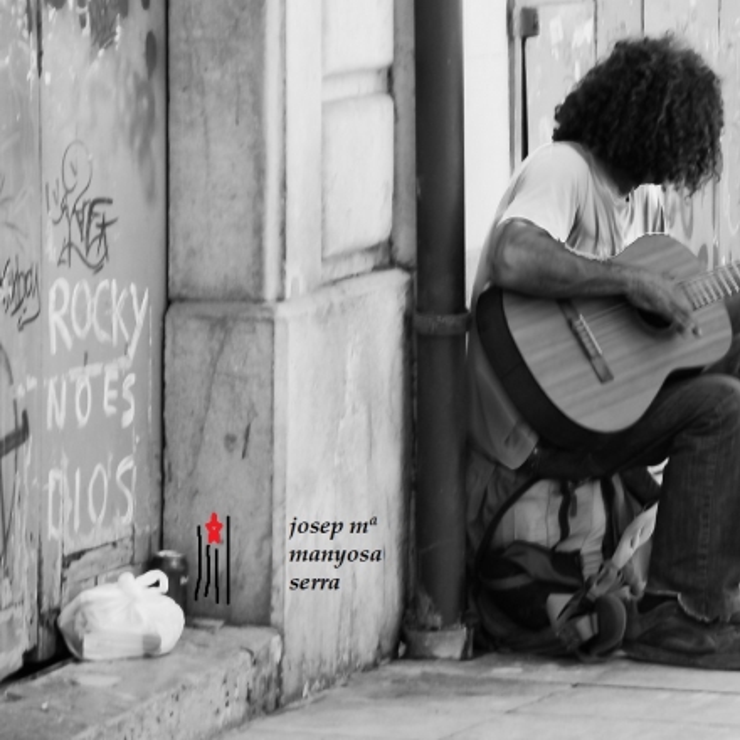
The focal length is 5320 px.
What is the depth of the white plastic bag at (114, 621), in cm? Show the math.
Edge pixels: (58, 616), (184, 616)
True span ≈ 26.1 cm
Span in the image = 184 - 58 = 126 px
Depth = focal length · true span / span in the image = 5320 · 26.1 / 126 = 1102.0 cm
